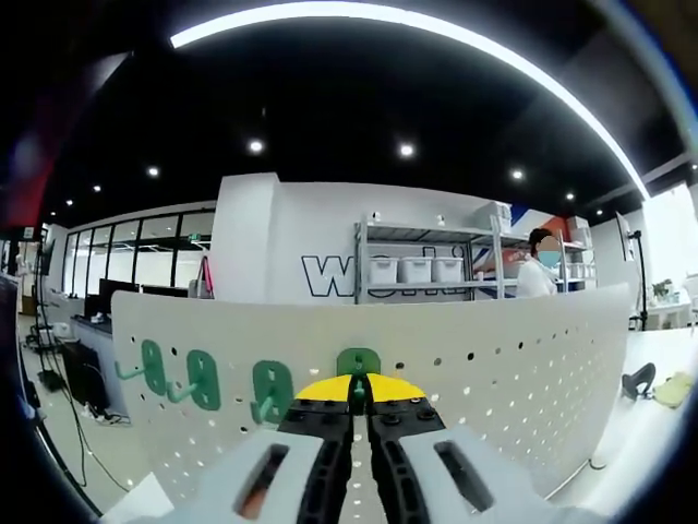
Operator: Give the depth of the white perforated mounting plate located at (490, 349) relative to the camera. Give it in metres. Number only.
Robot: 0.137
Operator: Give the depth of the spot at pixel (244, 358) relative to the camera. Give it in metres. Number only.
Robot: 0.122
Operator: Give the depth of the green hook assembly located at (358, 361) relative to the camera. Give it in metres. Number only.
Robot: 0.123
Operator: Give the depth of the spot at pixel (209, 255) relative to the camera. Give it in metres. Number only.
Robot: 2.179
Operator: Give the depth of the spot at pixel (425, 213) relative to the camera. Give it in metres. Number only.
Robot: 2.811
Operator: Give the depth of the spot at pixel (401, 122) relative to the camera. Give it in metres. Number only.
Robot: 2.185
